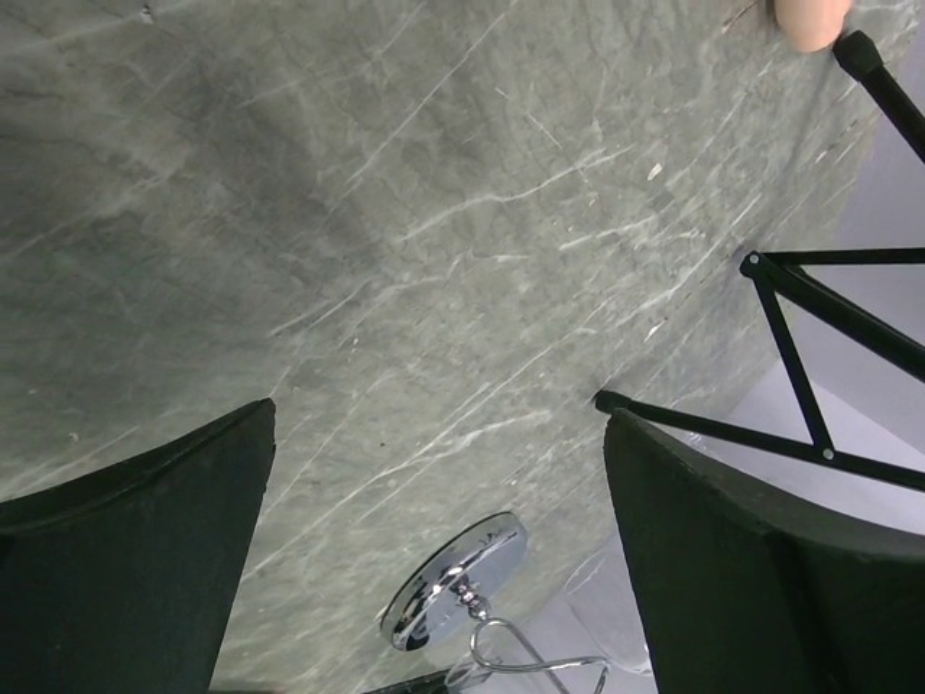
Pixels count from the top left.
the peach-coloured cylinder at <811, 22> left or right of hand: Right
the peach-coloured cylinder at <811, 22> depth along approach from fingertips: 0.198 m
